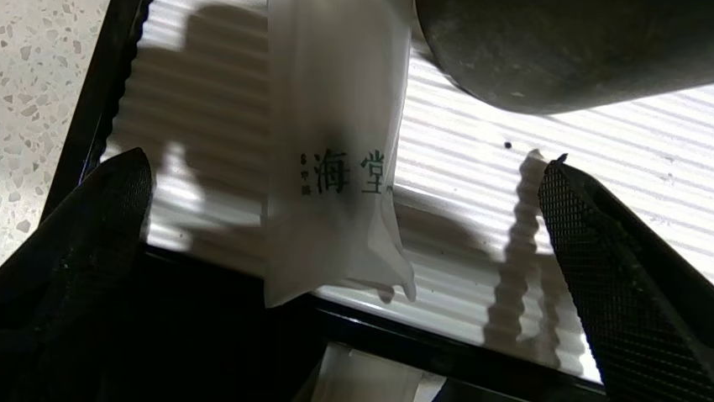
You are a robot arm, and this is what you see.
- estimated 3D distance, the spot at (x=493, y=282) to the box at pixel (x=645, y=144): 5.4 cm
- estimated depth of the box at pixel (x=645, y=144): 14.9 cm
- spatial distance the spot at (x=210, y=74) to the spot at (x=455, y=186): 7.1 cm
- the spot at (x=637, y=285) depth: 9.3 cm
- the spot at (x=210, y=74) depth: 14.2 cm
